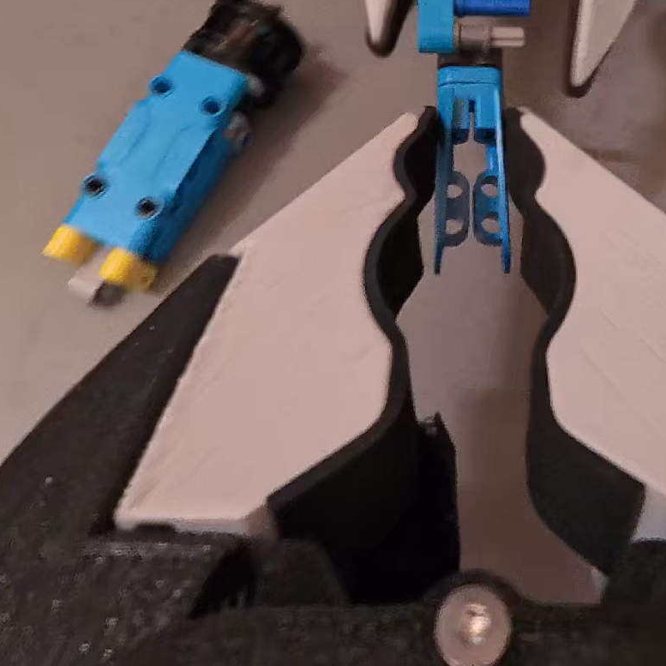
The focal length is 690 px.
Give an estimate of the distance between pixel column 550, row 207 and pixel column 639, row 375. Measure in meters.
0.033 m

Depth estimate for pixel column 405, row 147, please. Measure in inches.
4.5 in

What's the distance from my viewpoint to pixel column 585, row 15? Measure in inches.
5.3 in

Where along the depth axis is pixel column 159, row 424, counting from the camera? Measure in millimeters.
80 mm

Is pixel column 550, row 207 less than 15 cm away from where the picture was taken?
yes

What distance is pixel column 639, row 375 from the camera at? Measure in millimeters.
74 mm

